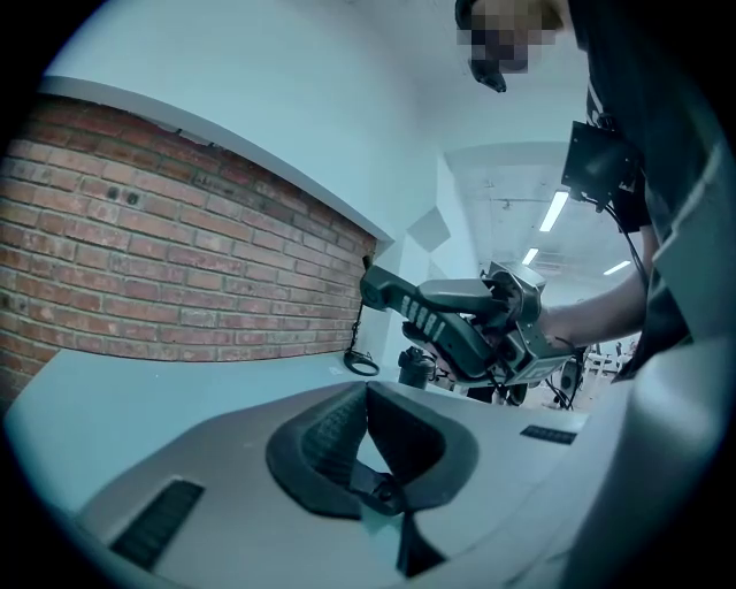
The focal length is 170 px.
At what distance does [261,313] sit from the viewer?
57.6 cm

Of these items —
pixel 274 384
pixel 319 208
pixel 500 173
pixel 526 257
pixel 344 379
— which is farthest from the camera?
pixel 526 257

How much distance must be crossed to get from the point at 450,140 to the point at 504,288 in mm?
1412

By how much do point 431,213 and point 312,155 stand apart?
0.673 metres

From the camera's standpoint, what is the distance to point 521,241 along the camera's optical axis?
3.375m

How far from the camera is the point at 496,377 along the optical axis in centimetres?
15.9

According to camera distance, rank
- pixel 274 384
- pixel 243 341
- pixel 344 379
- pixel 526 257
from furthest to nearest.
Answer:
pixel 526 257 > pixel 344 379 > pixel 243 341 > pixel 274 384

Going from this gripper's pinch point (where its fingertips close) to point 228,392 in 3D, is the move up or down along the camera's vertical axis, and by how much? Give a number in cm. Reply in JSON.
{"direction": "down", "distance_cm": 21.2}

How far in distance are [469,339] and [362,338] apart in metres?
0.889

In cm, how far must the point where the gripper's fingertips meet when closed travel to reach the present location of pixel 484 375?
13.6

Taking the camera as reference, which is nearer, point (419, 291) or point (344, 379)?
point (419, 291)

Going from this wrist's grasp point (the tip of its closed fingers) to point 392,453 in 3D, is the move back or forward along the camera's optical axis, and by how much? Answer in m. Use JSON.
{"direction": "back", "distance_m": 0.036}

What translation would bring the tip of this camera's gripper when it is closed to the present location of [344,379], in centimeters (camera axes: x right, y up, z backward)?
(-9.7, -27.8, -51.0)

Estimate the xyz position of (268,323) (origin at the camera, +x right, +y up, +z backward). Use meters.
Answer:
(-0.375, -0.119, -0.599)

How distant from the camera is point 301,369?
609mm

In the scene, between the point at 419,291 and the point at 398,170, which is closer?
the point at 419,291

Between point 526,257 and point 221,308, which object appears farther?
point 526,257

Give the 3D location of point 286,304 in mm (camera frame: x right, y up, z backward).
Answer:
(-322, -47, -655)

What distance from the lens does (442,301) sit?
6.39 inches

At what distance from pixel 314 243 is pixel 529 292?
0.733m

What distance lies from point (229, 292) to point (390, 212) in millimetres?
833

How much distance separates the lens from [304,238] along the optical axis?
0.677m

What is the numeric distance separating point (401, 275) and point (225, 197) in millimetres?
868

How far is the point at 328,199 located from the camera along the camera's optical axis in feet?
2.086

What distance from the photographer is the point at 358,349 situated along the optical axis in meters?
1.016

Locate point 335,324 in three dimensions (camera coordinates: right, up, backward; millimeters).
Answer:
(-167, -167, -872)

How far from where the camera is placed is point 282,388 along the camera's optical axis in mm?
458
